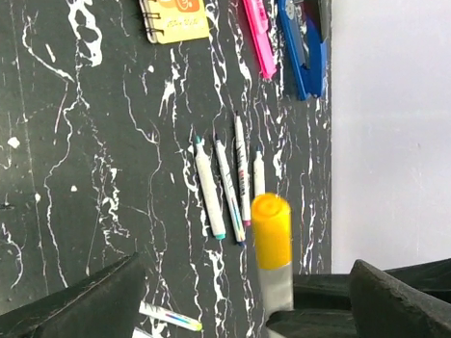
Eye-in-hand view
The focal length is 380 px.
Input: How far off is the pale pen at <278, 290> from the hand's fingertips? Answer in centimeters. Digits only.
Output: 1.7
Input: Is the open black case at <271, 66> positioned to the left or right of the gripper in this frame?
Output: no open black case in view
Input: Find a pink highlighter. Give the pixel, then the depth in centimeters.
Output: <255, 27>, 44.7 centimetres
